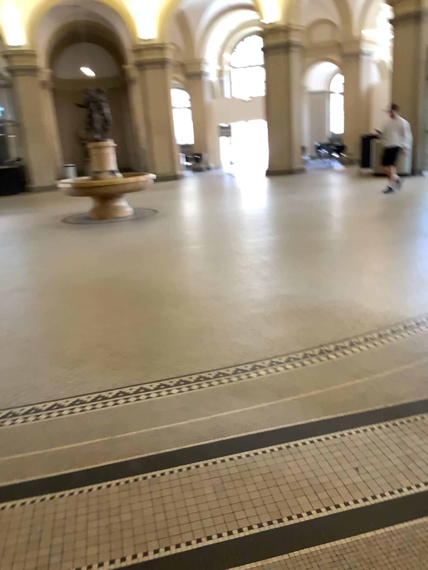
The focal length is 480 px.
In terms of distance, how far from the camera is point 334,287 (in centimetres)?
444

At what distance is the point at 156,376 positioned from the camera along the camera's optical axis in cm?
306

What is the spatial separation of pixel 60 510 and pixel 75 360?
148 centimetres

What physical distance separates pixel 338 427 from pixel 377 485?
1.43 feet

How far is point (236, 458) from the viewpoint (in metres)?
2.22

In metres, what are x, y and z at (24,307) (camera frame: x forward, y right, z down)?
(4.52, -1.80, 0.23)

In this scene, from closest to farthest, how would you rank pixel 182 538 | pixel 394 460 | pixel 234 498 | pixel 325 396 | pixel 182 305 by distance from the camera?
pixel 182 538 → pixel 234 498 → pixel 394 460 → pixel 325 396 → pixel 182 305

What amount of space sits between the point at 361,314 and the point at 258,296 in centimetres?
98

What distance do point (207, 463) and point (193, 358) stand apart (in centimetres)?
112

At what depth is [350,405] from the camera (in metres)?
2.57

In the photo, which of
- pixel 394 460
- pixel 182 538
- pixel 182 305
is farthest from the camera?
pixel 182 305

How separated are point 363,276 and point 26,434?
11.0 ft

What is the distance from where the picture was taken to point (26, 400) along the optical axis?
9.41ft

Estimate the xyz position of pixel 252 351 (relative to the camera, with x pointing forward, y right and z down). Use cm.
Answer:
(330, 26, 47)

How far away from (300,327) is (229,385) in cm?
99

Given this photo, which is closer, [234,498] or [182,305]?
[234,498]

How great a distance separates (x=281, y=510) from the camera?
188 centimetres

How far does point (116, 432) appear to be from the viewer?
8.18 ft

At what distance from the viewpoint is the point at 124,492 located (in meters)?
2.06

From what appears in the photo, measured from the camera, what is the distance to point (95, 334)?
12.5 ft

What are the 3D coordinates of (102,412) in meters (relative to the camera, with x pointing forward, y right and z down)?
(2.69, -0.63, 0.73)
